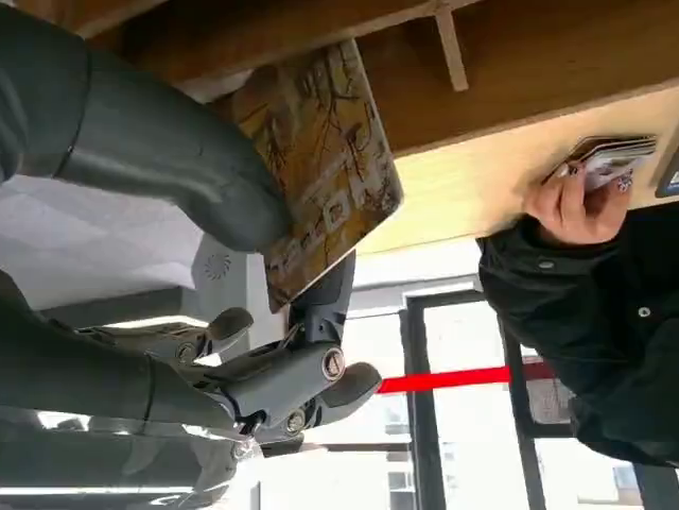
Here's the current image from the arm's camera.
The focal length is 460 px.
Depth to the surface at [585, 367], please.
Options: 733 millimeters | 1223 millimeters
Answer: 733 millimeters
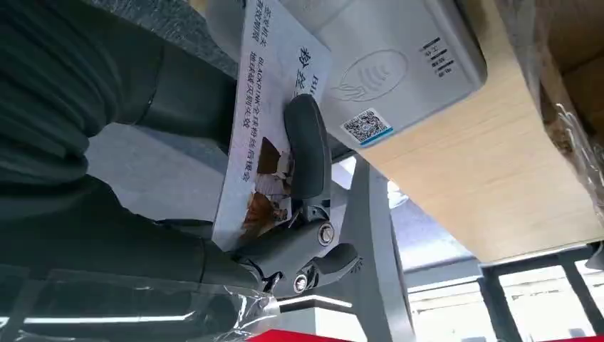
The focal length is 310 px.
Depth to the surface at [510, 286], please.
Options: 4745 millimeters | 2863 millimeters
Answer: 2863 millimeters
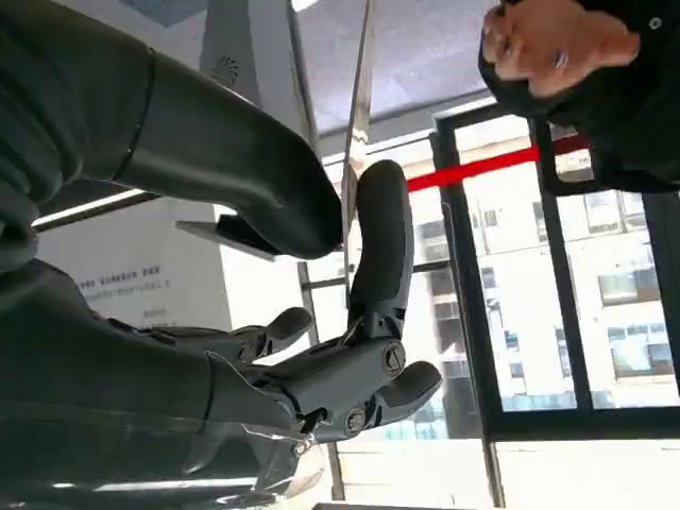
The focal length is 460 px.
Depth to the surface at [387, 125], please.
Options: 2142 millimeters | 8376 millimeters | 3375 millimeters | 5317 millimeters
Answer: 3375 millimeters
